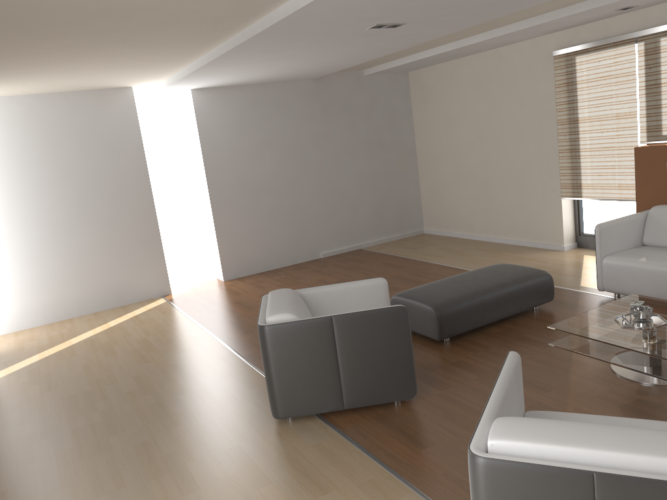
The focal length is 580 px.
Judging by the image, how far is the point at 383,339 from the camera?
3484 millimetres

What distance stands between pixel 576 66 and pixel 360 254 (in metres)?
3.65

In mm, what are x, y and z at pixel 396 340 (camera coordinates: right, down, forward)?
(380, 545, 3492)

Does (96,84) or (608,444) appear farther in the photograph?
(96,84)

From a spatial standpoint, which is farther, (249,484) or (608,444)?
(249,484)

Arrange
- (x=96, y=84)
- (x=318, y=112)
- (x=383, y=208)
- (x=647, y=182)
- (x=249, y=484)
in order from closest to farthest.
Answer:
1. (x=249, y=484)
2. (x=647, y=182)
3. (x=96, y=84)
4. (x=318, y=112)
5. (x=383, y=208)

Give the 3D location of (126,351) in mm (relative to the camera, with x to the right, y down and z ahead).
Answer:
(-1928, 947, 5367)

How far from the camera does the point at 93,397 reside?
4.40 metres

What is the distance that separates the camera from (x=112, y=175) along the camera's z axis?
6914mm

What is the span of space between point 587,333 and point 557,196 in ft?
12.0

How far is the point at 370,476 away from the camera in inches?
115

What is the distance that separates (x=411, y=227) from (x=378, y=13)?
5.31m

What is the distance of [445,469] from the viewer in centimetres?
289

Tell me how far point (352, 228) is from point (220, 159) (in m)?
2.24

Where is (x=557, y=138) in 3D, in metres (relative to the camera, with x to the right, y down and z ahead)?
(2.60, -1.30, 6.72)

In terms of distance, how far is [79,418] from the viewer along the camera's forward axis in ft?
13.3

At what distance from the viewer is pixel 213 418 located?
12.4ft

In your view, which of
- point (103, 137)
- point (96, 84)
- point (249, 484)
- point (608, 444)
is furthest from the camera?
point (103, 137)

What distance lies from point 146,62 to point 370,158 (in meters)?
4.04

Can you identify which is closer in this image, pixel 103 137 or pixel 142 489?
pixel 142 489

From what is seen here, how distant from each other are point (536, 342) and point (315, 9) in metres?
2.84

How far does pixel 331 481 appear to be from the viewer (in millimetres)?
2920

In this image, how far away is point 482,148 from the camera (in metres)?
7.78
